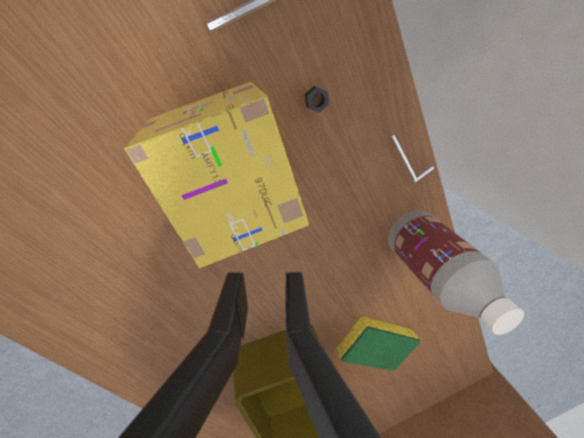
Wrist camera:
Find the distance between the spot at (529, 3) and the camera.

about 48.4 centimetres

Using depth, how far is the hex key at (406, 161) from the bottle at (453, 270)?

about 12.3 centimetres

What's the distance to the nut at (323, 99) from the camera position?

about 27.7 centimetres

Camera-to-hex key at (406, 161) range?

about 33.2 centimetres

